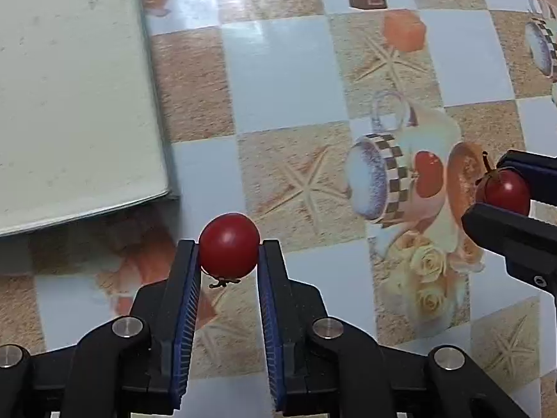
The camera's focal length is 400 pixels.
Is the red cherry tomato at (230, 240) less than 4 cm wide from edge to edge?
yep
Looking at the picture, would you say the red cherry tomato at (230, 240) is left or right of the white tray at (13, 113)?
right
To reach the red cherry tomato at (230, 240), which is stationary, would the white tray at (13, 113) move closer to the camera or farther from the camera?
closer
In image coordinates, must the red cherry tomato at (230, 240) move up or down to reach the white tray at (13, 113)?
up
